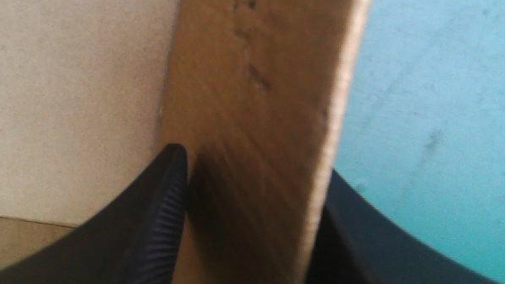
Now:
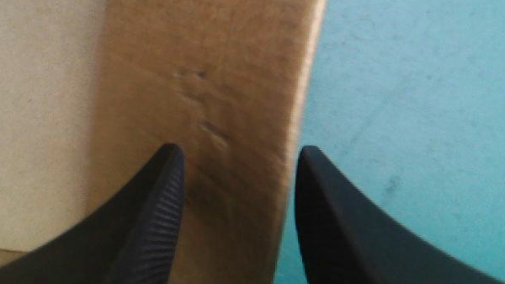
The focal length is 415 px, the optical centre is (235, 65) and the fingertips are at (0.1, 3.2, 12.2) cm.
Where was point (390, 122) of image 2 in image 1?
[435, 68]
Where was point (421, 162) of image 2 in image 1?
[469, 114]
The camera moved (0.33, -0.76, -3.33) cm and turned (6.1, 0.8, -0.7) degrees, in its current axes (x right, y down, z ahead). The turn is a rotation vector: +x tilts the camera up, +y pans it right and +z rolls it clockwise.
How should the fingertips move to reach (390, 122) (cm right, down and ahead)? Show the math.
Match in image 1: (435, 68)
Lens distortion: small
Without the rotation = (435, 68) rotated by (-6.1, -0.8, 0.7) degrees = (429, 115)
Shift in x = 429 - 390 = 39 px
Pixels from centre = 429 - 235 = 194 px
Depth = (focal length * move right - pixels from centre * move ahead) / shift = (415 * 0.33 - 194 * (-3.33)) / 39 = (136.95 - (-646.02)) / 39 = 782.97 / 39 = 20.1 cm
Right of the camera = (x - centre x) * depth / focal length = (390 - 235) * 20.1 / 415 = 7.5 cm
Down from the camera = (y - centre y) * depth / focal length = (122 - 65) * 20.1 / 415 = 2.8 cm
From the fingertips = (right, down, depth) - fingertips = (7.5, 2.8, 20.1) - (0.1, 3.2, 12.2) = (7.4, -0.4, 7.9) cm
Between the fingers? no
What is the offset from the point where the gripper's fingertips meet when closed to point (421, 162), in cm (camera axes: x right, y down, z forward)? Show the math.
Match in image 1: (469, 114)
Lens distortion: small
Without the rotation = (469, 114) rotated by (-6.1, -0.8, 0.7) degrees = (465, 162)
Shift in x = 465 - 421 = 44 px
Pixels from centre = 465 - 235 = 230 px
Depth = (focal length * move right - pixels from centre * move ahead) / shift = (415 * 0.33 - 230 * (-3.33)) / 44 = (136.95 - (-765.9)) / 44 = 902.85 / 44 = 20.5 cm
Right of the camera = (x - centre x) * depth / focal length = (421 - 235) * 20.5 / 415 = 9.2 cm
Down from the camera = (y - centre y) * depth / focal length = (162 - 65) * 20.5 / 415 = 4.8 cm
From the fingertips = (right, down, depth) - fingertips = (9.2, 4.8, 20.5) - (0.1, 3.2, 12.2) = (9.1, 1.6, 8.3) cm
Between the fingers? no
